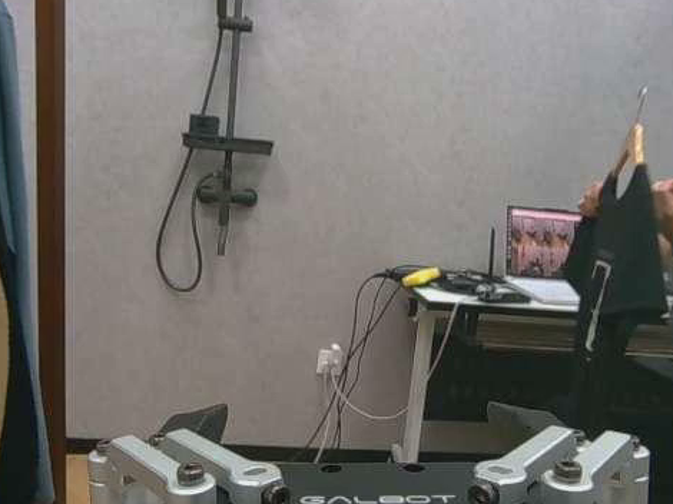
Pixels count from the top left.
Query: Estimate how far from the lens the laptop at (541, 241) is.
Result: 184.0 cm
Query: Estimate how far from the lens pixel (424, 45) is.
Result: 191.3 cm
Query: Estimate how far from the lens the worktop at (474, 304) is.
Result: 149.1 cm
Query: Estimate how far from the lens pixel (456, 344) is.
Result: 184.4 cm
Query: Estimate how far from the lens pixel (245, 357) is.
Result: 197.4 cm
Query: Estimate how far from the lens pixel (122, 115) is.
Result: 183.5 cm
